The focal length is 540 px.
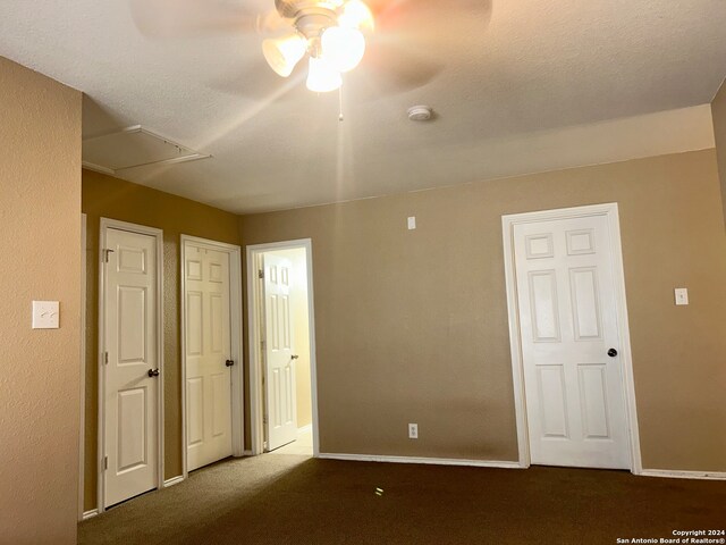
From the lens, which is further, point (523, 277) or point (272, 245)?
point (272, 245)

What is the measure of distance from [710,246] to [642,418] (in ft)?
4.35

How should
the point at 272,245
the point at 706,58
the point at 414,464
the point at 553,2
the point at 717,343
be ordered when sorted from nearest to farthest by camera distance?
the point at 553,2, the point at 706,58, the point at 717,343, the point at 414,464, the point at 272,245

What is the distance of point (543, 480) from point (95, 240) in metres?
3.59

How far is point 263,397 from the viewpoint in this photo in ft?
17.4

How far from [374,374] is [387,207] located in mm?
1493

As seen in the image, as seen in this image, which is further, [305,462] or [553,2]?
[305,462]

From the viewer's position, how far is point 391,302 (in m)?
4.80

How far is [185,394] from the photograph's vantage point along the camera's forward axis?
177 inches

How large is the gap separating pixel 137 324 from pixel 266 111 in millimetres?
2092

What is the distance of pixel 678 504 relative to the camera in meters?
3.30

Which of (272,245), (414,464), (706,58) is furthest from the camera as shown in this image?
(272,245)

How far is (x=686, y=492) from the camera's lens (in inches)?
138

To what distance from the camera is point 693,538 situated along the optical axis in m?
2.83

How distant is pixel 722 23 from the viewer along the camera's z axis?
2.20m

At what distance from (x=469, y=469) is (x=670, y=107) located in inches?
115

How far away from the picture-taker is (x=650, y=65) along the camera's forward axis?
255 cm

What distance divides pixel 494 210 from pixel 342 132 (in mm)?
1765

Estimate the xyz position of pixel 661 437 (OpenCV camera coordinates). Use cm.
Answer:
(214, 118, 388)

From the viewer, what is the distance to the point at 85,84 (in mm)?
2494

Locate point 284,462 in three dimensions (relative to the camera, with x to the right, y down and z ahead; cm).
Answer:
(-70, 168, 480)

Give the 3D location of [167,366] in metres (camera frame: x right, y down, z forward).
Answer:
(-1.57, 0.75, 4.35)

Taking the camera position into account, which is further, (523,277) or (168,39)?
(523,277)
